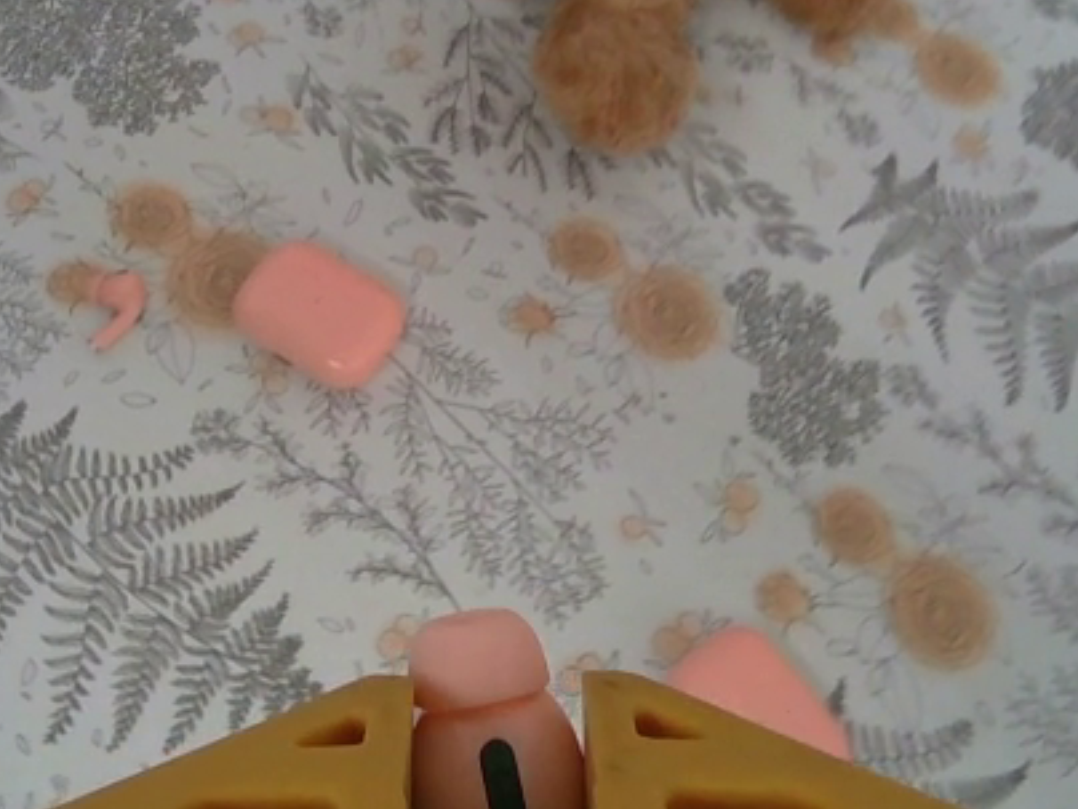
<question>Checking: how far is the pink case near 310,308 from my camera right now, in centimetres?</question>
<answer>38.3</answer>
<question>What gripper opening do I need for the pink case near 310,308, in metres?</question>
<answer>0.059</answer>
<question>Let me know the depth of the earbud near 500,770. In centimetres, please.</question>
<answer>8.6</answer>
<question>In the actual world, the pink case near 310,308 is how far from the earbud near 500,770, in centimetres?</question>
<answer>30.9</answer>
